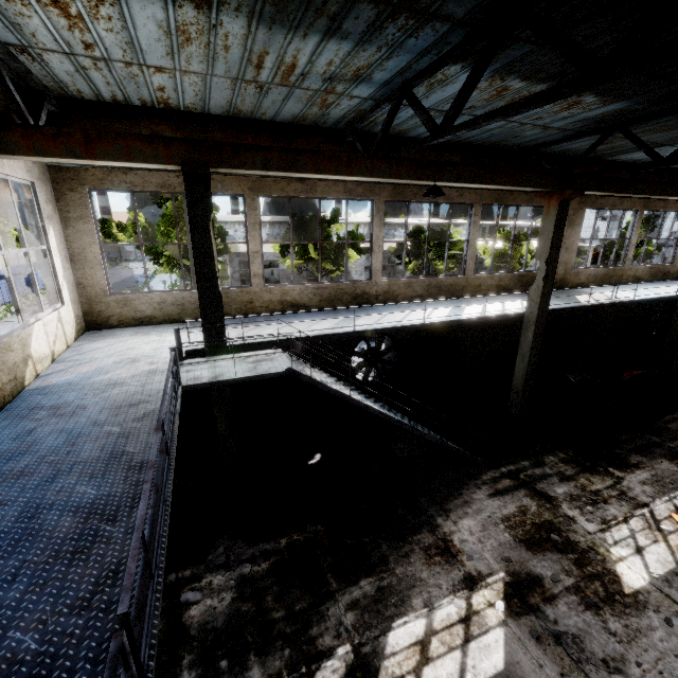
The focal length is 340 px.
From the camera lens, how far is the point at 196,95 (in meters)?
7.60

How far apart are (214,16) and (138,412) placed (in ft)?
19.3

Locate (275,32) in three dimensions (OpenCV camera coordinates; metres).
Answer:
(-0.97, -4.74, 5.24)

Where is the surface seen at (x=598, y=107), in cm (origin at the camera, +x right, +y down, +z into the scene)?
(641, -573, 839)

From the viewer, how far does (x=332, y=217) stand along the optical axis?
2697 centimetres

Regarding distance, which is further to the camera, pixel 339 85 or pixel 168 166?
pixel 339 85

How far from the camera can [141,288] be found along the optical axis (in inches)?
1558

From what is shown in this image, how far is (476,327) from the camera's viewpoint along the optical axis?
14242 millimetres

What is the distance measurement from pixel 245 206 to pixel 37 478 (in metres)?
8.01

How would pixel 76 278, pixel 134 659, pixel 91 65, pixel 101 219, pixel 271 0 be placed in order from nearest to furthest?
pixel 134 659
pixel 271 0
pixel 91 65
pixel 76 278
pixel 101 219

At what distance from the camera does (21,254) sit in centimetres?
4978

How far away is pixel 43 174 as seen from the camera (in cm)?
763

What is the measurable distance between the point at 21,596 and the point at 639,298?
61.9 ft

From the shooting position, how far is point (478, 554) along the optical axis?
7.37 m

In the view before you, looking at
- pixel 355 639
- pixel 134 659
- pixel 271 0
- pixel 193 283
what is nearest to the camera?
pixel 134 659

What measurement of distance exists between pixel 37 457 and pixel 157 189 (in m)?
7.12

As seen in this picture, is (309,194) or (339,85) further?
(309,194)

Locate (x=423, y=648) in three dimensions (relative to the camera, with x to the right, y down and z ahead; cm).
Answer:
(142, 522, 571)

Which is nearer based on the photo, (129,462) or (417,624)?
(129,462)

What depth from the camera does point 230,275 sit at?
31.1 m

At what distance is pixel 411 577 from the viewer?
687 centimetres

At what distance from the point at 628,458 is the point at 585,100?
1015 centimetres

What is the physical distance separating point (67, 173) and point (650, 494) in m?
16.9
